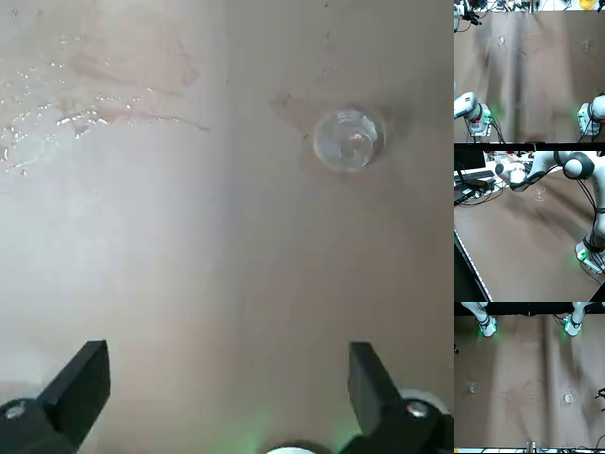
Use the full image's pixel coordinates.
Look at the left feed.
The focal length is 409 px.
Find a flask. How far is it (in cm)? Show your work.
Position in the image: (350, 140)
Edges: (312, 140), (384, 140)
Size in the image = 384 - 312 = 72 px
Actual size ~ 9.6 cm
Distance from the camera = focal length * actual size / size in the image = 409 * 9.6 / 72 = 54.5 cm
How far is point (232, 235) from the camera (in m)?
0.61
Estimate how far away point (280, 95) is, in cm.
55.7
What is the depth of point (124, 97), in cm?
58.7
